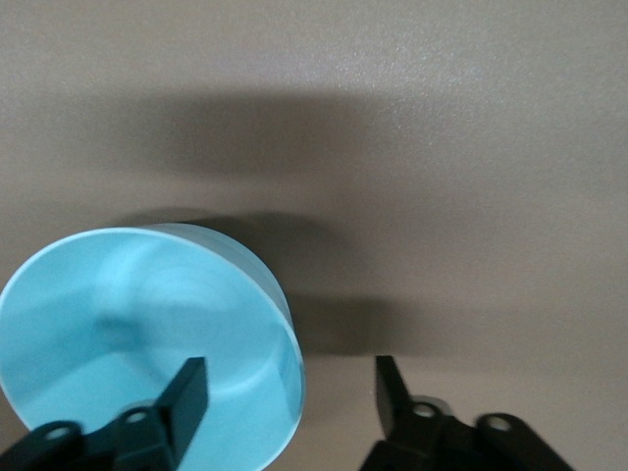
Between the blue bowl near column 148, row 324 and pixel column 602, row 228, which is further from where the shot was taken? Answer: blue bowl near column 148, row 324
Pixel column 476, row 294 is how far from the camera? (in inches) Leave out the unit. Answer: 6.8
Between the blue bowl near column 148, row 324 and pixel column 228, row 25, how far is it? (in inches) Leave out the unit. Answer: 5.6
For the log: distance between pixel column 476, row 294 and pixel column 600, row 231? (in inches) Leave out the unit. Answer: 2.3
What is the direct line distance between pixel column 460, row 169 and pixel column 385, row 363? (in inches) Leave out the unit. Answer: 3.3
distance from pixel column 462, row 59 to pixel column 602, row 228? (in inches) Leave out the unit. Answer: 3.7
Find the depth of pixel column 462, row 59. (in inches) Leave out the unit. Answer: 5.7
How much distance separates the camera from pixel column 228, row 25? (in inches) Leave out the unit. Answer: 5.7
